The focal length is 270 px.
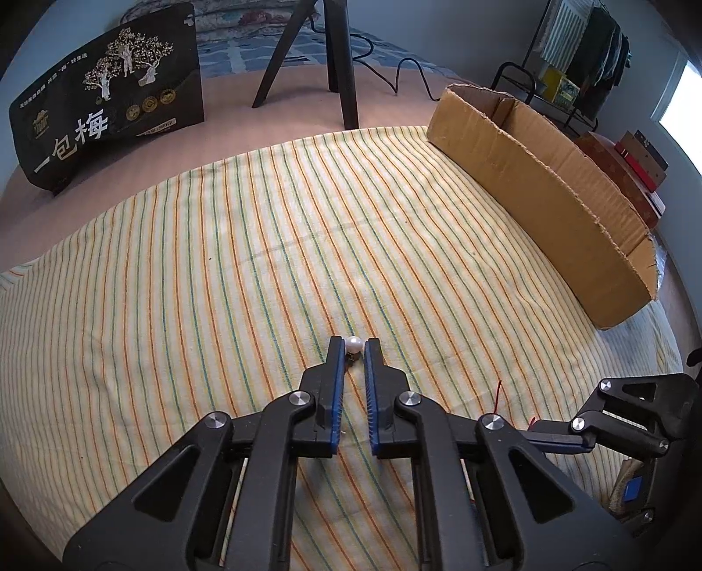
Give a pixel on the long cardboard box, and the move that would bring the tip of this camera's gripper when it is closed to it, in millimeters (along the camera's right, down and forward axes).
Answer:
(549, 189), offset (141, -98, 18)

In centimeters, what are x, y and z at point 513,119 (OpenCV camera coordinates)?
(21.4, -20.9, 26.7)

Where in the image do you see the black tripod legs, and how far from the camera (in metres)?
[342, 66], 0.198 metres

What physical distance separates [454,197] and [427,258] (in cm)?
7.1

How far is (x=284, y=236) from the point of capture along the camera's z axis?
0.495ft

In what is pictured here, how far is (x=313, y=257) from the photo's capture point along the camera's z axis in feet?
0.481

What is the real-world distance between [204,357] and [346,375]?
6.7 cm

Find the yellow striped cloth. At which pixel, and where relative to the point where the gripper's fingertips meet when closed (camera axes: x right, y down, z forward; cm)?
(220,264), offset (-7.2, -4.2, 0.5)

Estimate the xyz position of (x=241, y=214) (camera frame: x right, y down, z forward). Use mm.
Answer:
(-69, -39, 156)

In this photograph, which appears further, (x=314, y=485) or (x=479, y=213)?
(x=479, y=213)

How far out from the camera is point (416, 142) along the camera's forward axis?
232mm

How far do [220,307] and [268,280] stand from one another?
1.13 inches

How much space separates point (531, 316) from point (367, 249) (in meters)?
0.117

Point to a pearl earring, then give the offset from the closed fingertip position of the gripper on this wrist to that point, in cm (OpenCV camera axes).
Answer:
(353, 344), offset (0.1, -0.4, -0.9)

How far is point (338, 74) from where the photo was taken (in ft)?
0.673

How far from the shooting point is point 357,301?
0.446 ft

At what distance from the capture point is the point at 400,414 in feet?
0.240

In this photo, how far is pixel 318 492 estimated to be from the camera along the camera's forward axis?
8.6cm

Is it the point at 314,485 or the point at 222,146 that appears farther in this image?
the point at 222,146

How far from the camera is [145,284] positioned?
12.1 cm

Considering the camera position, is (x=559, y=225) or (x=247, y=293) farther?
(x=559, y=225)
